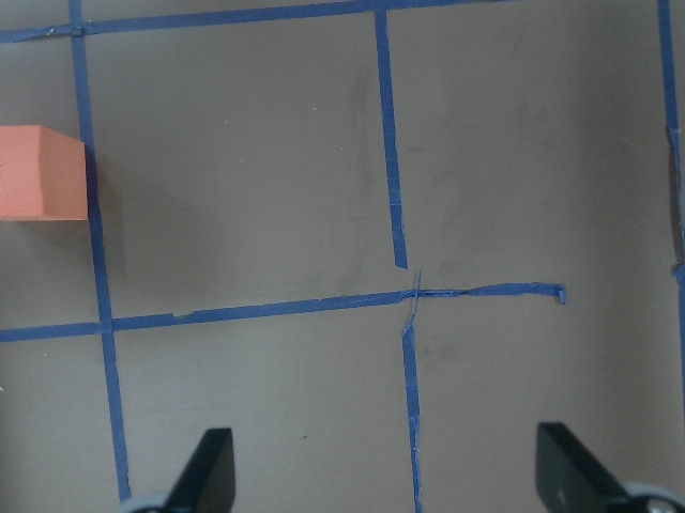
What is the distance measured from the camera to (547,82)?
408 mm

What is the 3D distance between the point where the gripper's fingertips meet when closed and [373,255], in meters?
0.257

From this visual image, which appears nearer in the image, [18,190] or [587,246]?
[18,190]

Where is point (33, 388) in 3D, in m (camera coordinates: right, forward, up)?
(-0.254, 0.405, -0.107)

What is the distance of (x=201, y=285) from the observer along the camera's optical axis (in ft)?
1.333

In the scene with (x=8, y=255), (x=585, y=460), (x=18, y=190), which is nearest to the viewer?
(x=585, y=460)

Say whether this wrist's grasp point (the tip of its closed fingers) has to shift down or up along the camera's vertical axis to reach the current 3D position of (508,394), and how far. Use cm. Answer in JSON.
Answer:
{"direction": "down", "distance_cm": 5.8}

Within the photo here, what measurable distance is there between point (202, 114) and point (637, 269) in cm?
38.3

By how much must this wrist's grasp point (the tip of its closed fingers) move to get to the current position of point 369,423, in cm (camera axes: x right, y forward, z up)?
(1.0, 25.6, -8.1)

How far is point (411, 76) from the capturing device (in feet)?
1.325

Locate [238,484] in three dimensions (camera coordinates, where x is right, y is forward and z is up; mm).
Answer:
(-88, 415, -190)

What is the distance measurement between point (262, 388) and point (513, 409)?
0.695 feet

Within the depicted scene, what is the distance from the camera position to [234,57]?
39.9cm

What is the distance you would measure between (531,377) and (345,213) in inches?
8.26

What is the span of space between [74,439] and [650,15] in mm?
591

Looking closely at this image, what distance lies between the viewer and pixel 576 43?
407mm

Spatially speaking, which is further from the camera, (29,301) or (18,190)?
(29,301)

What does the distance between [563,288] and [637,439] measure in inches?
5.85

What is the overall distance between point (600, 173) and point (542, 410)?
0.206m

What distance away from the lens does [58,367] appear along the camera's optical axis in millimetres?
405

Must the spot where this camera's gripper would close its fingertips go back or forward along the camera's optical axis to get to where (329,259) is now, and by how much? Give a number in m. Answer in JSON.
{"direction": "forward", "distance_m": 0.249}

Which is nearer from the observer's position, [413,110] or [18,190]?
[18,190]

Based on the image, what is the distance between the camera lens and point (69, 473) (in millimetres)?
409

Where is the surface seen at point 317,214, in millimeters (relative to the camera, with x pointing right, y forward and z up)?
(-22, 407, 36)

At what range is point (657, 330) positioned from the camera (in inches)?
16.60

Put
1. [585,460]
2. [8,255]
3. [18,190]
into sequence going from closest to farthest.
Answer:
[585,460]
[18,190]
[8,255]

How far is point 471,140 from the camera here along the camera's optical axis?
40.8 cm
